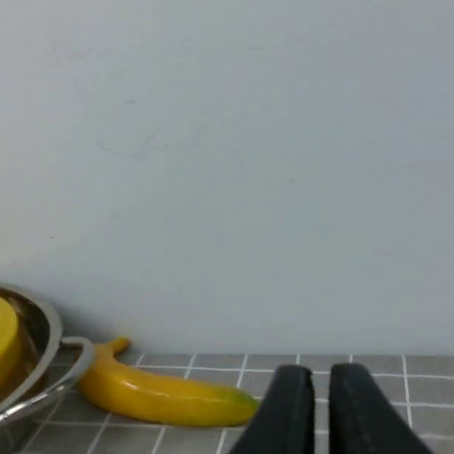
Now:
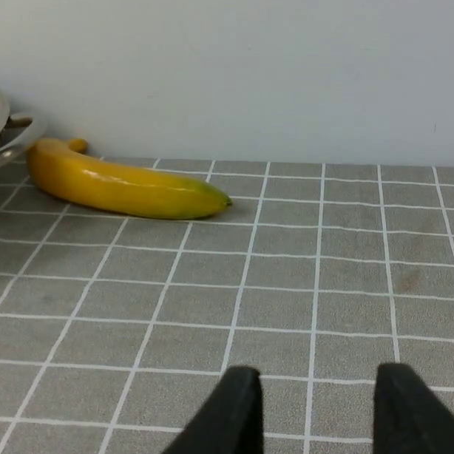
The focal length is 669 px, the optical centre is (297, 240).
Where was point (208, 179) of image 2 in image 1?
[240, 378]
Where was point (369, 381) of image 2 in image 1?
out of view
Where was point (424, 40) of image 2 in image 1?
[438, 246]
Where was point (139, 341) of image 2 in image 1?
out of view
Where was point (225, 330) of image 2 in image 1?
out of view
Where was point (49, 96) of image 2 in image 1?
[95, 302]
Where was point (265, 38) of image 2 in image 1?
[291, 249]
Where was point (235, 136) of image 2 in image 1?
[265, 332]
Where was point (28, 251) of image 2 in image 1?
out of view
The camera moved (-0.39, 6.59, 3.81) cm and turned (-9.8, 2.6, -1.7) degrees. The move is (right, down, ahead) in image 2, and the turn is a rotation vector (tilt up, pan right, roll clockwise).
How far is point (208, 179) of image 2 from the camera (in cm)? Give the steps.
In image 1: (240, 378)
Lens distortion: small
With the camera's turn undone = (240, 378) rotated by (9.8, -2.6, 1.7) degrees = (208, 260)
Shift in y = 260 - 179 = 81 px
Pixels from centre = 260 - 240 = 20 px
Depth = (focal length × move down - pixels from centre × move ahead) / shift = (669 × 6.59 - 20 × 3.81) / 81 = (4408.71 - 76.2) / 81 = 4332.51 / 81 = 53.5 cm
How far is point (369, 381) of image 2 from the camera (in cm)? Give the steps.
In image 1: out of view, so can't triangulate
Depth ≈ 35.1 cm
